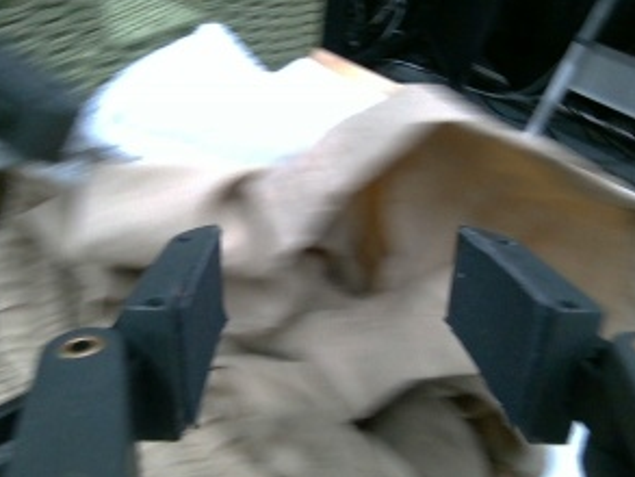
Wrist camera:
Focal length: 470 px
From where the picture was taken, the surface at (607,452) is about 7.1 cm away.
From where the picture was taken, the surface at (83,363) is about 6.1 cm away.
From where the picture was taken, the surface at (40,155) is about 13.5 cm away.
